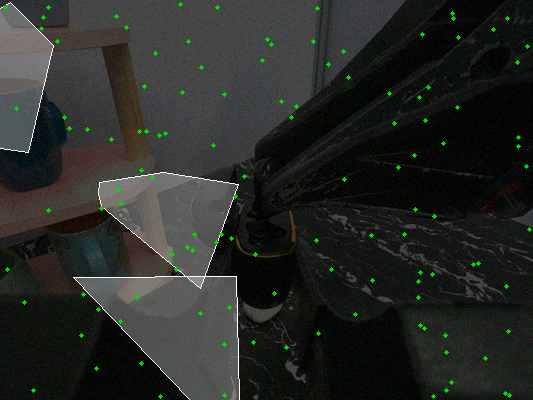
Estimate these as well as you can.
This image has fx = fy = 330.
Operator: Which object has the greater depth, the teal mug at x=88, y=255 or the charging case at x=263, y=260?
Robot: Probably the teal mug.
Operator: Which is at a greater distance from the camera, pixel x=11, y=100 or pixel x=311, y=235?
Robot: Pixel x=311, y=235.
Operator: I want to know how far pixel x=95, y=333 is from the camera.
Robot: It's roughly 3.2 cm from the lens.
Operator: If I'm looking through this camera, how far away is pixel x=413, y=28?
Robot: Close to 10.1 cm.
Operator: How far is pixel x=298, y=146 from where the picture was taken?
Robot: About 12.7 cm from the camera.
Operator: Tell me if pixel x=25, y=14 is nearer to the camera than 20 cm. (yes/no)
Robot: no
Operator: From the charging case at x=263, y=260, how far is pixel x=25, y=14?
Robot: Approximately 35.8 cm.
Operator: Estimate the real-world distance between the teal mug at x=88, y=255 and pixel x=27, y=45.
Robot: I'd say 22.3 cm.
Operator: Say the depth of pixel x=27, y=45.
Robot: 27.3 cm or so.
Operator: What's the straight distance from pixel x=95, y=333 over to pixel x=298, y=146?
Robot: Roughly 10.5 cm in a straight line.
